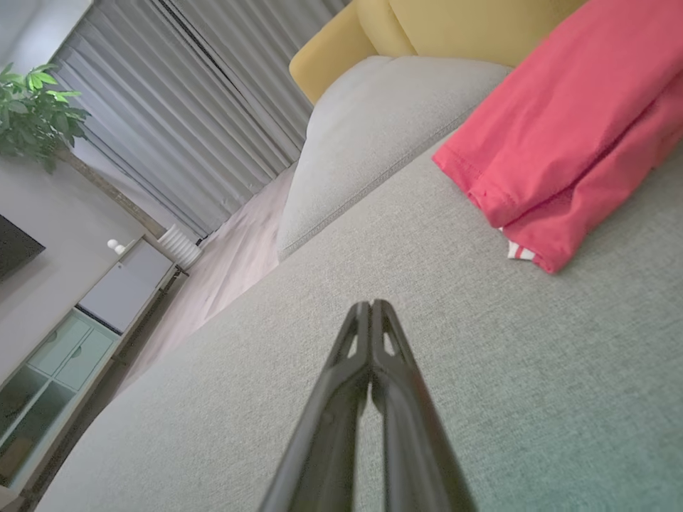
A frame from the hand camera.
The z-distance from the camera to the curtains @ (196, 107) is 3.51 m.
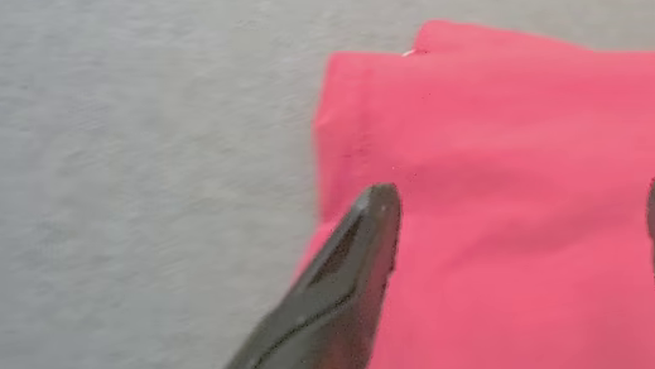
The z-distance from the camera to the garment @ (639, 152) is 0.22 m.
